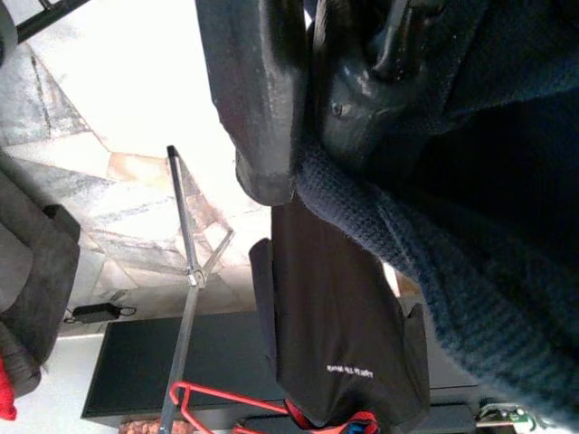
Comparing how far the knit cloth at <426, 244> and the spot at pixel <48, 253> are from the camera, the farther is the spot at pixel <48, 253>.
